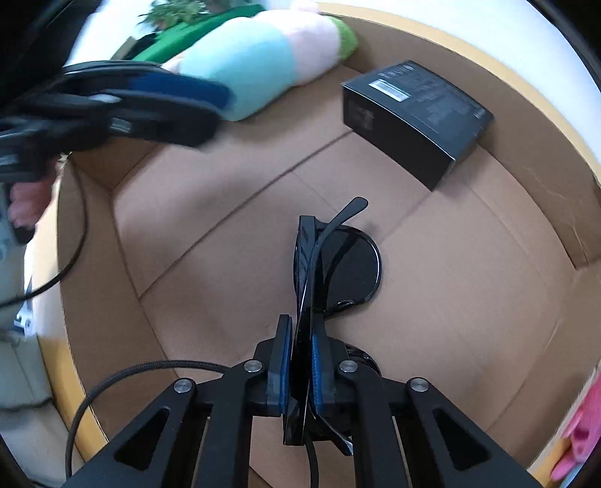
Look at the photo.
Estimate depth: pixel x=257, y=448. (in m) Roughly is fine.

0.12 metres.

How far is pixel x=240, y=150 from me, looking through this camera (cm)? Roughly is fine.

19 centimetres.

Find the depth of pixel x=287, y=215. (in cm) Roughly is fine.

17 centimetres.

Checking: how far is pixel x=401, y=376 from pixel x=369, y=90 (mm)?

211 millimetres.

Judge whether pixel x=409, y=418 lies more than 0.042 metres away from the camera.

Yes.

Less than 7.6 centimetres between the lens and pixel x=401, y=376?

No.

